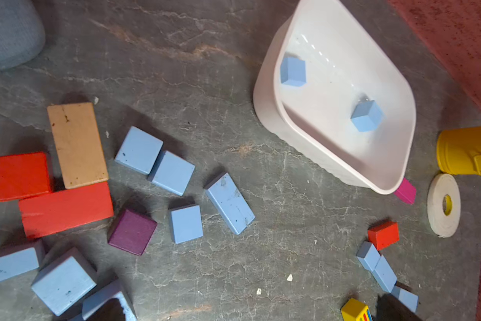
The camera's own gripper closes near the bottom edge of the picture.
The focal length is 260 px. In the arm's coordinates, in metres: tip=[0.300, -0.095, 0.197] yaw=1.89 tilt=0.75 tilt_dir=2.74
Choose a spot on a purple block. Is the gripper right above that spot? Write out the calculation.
Purple block: at (132, 231)
Going straight down, the gripper lands at: (152, 231)
Offset right in the picture ~ -0.021 m
Offset up in the picture ~ 0.006 m
Picture right, in the arm's axes = (cos(yaw), sin(yaw)) = (cos(1.89), sin(1.89)) = (-0.314, 0.949)
Picture up, in the arm's axes = (-sin(yaw), cos(yaw)) = (-0.949, -0.314)
Move = offset right * picture right + offset up * picture up = -0.021 * (-0.314, 0.949) + 0.006 * (-0.949, -0.314) = (0.001, -0.022) m
New position = tip + move = (0.300, -0.095) + (0.001, -0.022) = (0.301, -0.117) m
Length of the move = sqrt(0.001**2 + (-0.022)**2) = 0.022 m
Lined up (within 0.02 m)? 0.022 >= 0.02, so no
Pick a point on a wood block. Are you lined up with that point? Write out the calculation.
Wood block: at (77, 144)
Going straight down, the gripper lands at: (152, 231)
Offset right in the picture ~ -0.062 m
Offset up in the picture ~ 0.072 m
Picture right, in the arm's axes = (cos(yaw), sin(yaw)) = (cos(1.89), sin(1.89)) = (-0.314, 0.949)
Picture up, in the arm's axes = (-sin(yaw), cos(yaw)) = (-0.949, -0.314)
Move = offset right * picture right + offset up * picture up = -0.062 * (-0.314, 0.949) + 0.072 * (-0.949, -0.314) = (-0.049, -0.081) m
New position = tip + move = (0.300, -0.095) + (-0.049, -0.081) = (0.251, -0.176) m
Length of the move = sqrt((-0.049)**2 + (-0.081)**2) = 0.095 m
Lined up (within 0.02 m)? 0.095 >= 0.02, so no
